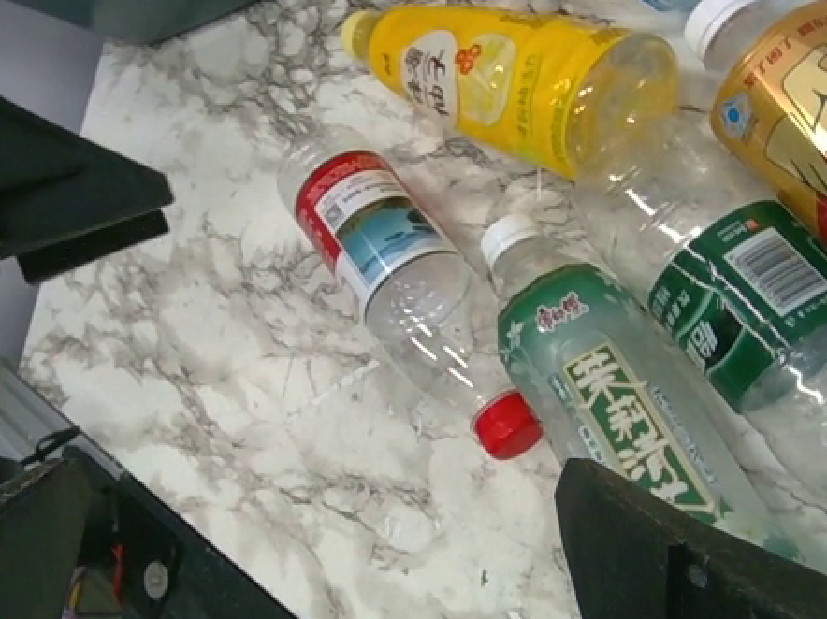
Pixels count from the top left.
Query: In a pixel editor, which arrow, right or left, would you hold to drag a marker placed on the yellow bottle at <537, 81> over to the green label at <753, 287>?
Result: right
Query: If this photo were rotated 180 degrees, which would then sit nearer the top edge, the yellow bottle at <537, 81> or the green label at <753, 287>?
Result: the green label
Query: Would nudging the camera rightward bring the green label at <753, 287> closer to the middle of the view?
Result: yes
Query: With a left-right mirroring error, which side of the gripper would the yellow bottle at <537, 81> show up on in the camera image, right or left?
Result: left
